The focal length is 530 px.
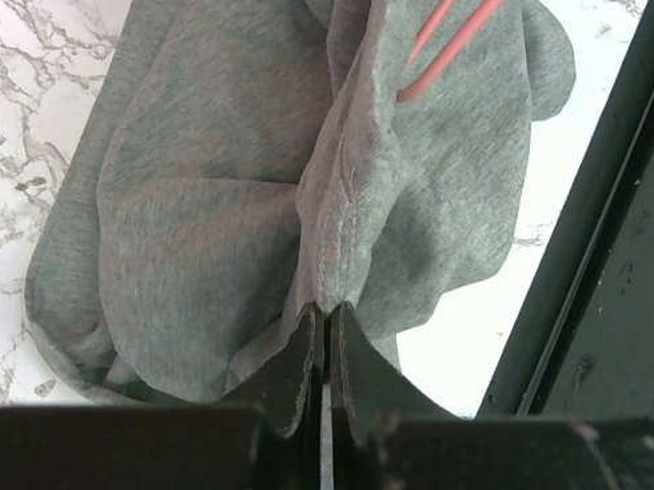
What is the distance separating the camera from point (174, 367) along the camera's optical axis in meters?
0.23

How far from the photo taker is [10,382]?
0.26 metres

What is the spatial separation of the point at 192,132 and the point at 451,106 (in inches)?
4.70

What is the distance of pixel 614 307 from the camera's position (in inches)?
11.49

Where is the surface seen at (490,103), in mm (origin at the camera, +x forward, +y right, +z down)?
(223, 70, -61)

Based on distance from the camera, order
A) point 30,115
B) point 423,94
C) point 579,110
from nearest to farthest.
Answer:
point 423,94
point 30,115
point 579,110

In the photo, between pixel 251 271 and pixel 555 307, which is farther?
pixel 555 307

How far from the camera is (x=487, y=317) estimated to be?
28.5cm

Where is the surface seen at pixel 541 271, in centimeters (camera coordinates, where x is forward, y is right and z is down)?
(29.0, 11.9, 1.5)

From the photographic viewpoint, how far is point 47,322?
249 mm

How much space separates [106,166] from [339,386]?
0.630 feet

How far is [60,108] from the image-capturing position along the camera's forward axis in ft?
0.84

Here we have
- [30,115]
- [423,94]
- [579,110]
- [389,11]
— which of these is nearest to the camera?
[389,11]

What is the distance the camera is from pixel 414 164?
224 mm

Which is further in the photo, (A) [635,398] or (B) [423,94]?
(A) [635,398]

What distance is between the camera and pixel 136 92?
0.25 m

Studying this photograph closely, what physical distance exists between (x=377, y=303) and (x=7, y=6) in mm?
224

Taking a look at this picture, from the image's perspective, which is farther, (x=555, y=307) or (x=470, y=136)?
(x=555, y=307)

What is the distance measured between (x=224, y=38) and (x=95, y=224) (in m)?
0.11

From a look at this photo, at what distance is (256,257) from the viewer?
22.6 centimetres

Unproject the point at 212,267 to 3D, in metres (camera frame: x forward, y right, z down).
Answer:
(0.224, -0.049, 0.010)

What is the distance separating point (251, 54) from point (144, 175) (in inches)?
2.99

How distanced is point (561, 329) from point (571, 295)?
0.79 inches
